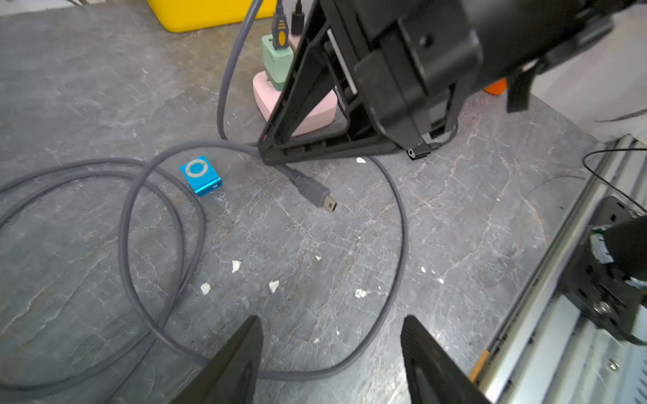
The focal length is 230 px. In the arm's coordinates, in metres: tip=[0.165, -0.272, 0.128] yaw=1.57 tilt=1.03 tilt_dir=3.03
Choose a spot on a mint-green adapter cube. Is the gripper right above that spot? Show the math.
Mint-green adapter cube: at (277, 59)
Going straight down, the gripper lands at: (305, 337)
Offset right in the image ≈ -0.051 m
Offset up in the image ≈ 0.262 m
Image right, in the arm's axes = (cos(yaw), sin(yaw)) = (cos(1.57), sin(1.57)) = (0.001, 1.000)
Image up, in the arm's axes = (-sin(yaw), cos(yaw)) = (-1.000, 0.001)
Move = offset right × image right + offset up × image up = -0.051 × (0.001, 1.000) + 0.262 × (-1.000, 0.001) = (-0.262, -0.051) m
Target = tip + move = (0.165, -0.272) + (-0.262, -0.051) = (-0.097, -0.323) m
Length of the move = √((-0.262)² + (-0.051)²) = 0.267 m
Lined up (within 0.02 m)? 0.267 ≥ 0.02, so no
